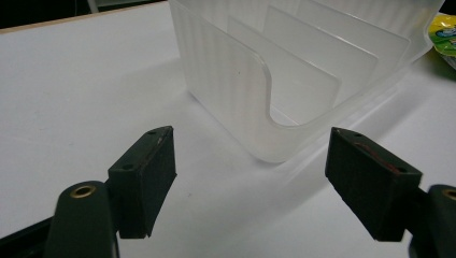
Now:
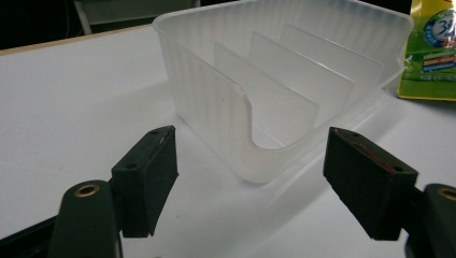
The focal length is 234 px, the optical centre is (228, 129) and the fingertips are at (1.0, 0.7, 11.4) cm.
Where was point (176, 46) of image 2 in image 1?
[189, 15]
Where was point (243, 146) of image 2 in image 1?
[259, 123]
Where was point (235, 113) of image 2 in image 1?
[252, 87]
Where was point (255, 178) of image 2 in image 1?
[270, 158]
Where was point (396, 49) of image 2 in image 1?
[423, 25]
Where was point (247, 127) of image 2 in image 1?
[266, 101]
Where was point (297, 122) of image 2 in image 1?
[316, 99]
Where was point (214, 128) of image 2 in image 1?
[228, 105]
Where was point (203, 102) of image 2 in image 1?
[217, 77]
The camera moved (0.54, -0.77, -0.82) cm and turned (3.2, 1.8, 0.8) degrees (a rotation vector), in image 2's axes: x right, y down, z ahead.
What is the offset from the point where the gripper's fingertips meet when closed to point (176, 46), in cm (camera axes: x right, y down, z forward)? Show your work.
In image 1: (189, 15)
Lens distortion: small
Without the rotation = (189, 15) rotated by (-3.2, -1.8, -0.8) degrees = (181, 31)
Parallax in y = 31 - 46 = -15 px
Pixels from centre = 31 - 129 = -98 px
Depth = (focal length * move down - pixels from centre * move ahead) / parallax = (234 * (-0.77) - (-98) * (-0.82)) / (-15) = (-180.18 - 80.36) / (-15) = -260.54 / (-15) = 17.4 cm
Right of the camera = (x - centre x) * depth / focal length = (176 - 228) * 17.4 / 234 = -3.9 cm
Down from the camera = (y - centre y) * depth / focal length = (46 - 129) * 17.4 / 234 = -6.2 cm
Offset = (right, down, depth) - fingertips = (-3.9, -6.2, 17.4) - (1.0, 0.7, 11.4) = (-4.9, -6.9, 6.0) cm
Between the fingers? no
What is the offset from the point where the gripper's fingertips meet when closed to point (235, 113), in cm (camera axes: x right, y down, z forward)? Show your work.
In image 1: (252, 87)
Lens distortion: small
Without the rotation = (252, 87) rotated by (-3.2, -1.8, -0.8) degrees = (244, 100)
Parallax in y = 100 - 113 = -13 px
Pixels from centre = 100 - 129 = -29 px
Depth = (focal length * move down - pixels from centre * move ahead) / parallax = (234 * (-0.77) - (-29) * (-0.82)) / (-13) = (-180.18 - 23.78) / (-13) = -203.96 / (-13) = 15.7 cm
Right of the camera = (x - centre x) * depth / focal length = (235 - 228) * 15.7 / 234 = 0.5 cm
Down from the camera = (y - centre y) * depth / focal length = (113 - 129) * 15.7 / 234 = -1.1 cm
Offset = (right, down, depth) - fingertips = (0.5, -1.1, 15.7) - (1.0, 0.7, 11.4) = (-0.5, -1.8, 4.3) cm
Between the fingers? no
